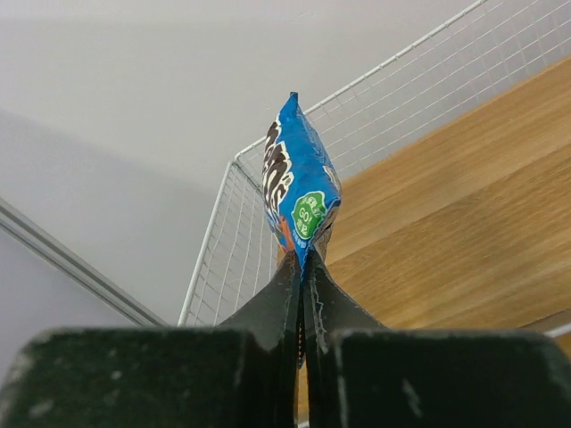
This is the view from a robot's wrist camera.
Compare the top tier seen at (501, 178) with pixel (512, 80): which one is closer to the camera? For the top tier seen at (501, 178) versus pixel (512, 80), closer to the camera is the top tier seen at (501, 178).
How far is pixel (449, 258) away from the bag seen at (296, 183)? A rough figure will do. The bag seen at (296, 183) lies at a distance from pixel (449, 258) of about 12 centimeters.
Depth of the bag seen at (296, 183) from the viewer? A rough figure will do. In this image, the depth of the bag seen at (296, 183) is roughly 13 centimeters.
